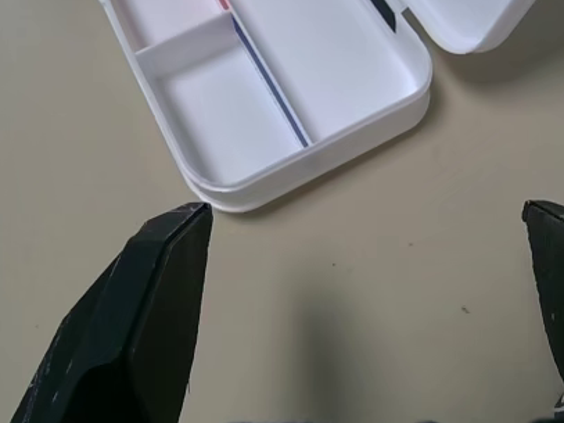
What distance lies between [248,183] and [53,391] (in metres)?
0.098

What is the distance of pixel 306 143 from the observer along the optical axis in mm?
168

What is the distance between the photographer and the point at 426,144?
0.167 m

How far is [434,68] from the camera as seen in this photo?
173 millimetres

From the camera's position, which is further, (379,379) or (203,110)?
(203,110)

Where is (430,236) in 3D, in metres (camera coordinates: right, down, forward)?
(0.043, 0.007, 0.157)

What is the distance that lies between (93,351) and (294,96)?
119 millimetres

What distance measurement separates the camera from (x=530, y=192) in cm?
15.5

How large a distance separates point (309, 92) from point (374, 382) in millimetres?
91

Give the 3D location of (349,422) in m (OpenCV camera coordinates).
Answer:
(0.018, 0.056, 0.146)

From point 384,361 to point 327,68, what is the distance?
0.093 m

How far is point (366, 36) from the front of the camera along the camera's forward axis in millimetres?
178

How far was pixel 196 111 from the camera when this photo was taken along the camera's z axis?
0.599 ft

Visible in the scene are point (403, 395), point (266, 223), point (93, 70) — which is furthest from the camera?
point (93, 70)

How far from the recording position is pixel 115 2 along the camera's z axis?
0.664 ft

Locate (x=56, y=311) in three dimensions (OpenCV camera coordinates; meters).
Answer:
(-0.069, 0.030, 0.173)

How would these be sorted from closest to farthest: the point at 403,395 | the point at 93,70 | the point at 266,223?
the point at 403,395
the point at 266,223
the point at 93,70

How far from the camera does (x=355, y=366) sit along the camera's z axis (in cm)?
15.0

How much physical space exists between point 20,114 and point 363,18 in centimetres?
12.7

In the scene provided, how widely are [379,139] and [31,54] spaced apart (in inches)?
5.37

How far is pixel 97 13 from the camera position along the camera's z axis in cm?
21.0

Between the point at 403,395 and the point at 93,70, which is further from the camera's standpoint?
the point at 93,70

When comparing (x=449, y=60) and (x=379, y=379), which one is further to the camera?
(x=449, y=60)
